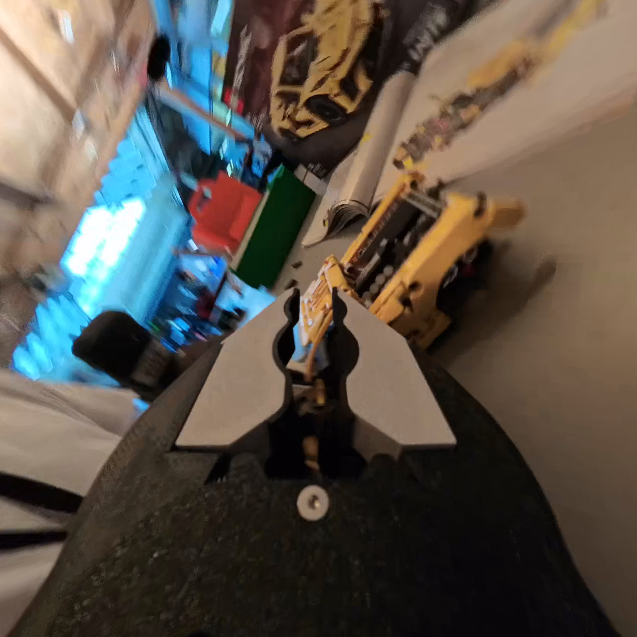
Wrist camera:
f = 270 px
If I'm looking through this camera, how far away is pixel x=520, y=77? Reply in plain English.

Pixel x=520, y=77 has a depth from the camera of 204 millimeters.

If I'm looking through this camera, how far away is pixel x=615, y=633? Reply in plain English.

Pixel x=615, y=633 has a depth from the camera of 39 millimeters.

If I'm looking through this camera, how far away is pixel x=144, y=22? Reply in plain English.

Pixel x=144, y=22 has a depth from the camera of 4080 millimeters.

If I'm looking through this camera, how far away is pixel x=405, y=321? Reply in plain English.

Pixel x=405, y=321 has a depth from the camera of 164 millimeters.

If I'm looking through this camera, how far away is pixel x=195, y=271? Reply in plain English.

Pixel x=195, y=271 has a depth from the camera of 4503 millimeters.

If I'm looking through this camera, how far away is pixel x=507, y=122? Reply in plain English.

Pixel x=507, y=122 has a depth from the camera of 199 millimeters.

